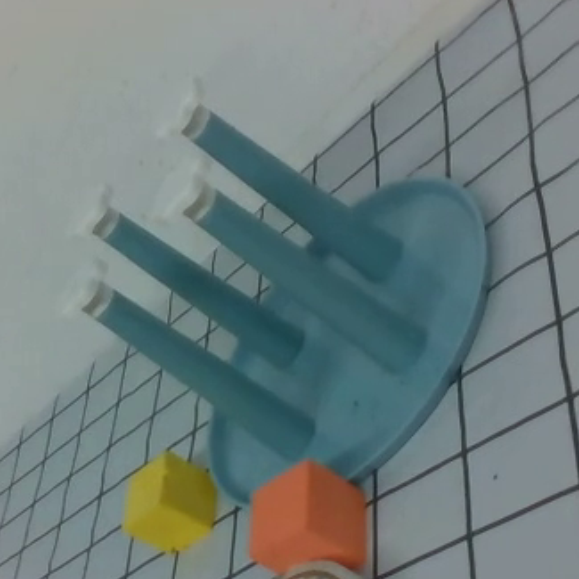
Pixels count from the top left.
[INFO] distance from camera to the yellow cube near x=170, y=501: 48.3 centimetres
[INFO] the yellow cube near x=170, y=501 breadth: 4.5 centimetres
